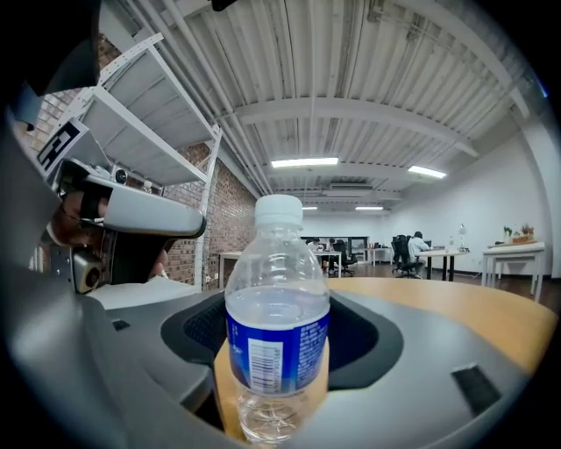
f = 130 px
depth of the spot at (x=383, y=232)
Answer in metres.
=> 4.54
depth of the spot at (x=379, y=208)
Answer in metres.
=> 4.43
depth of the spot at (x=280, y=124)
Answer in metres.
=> 2.00
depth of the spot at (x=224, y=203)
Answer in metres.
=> 2.30
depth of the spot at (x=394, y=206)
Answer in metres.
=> 4.38
